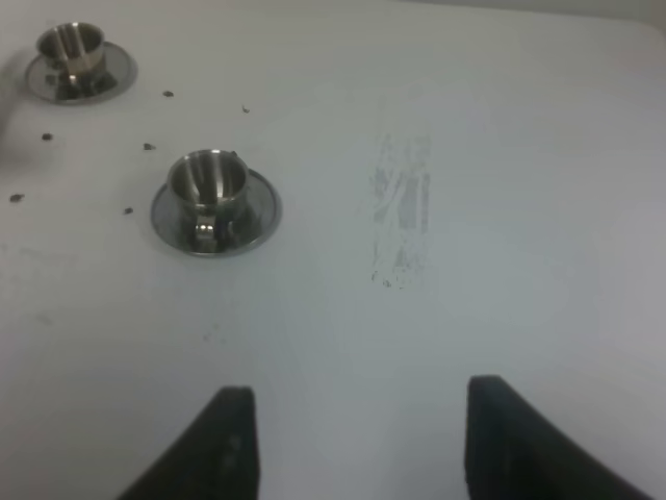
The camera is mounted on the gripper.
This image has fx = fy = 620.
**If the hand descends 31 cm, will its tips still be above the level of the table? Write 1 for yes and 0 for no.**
0.

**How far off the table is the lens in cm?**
34.7

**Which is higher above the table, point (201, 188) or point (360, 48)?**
point (201, 188)

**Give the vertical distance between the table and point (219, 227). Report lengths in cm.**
1.8

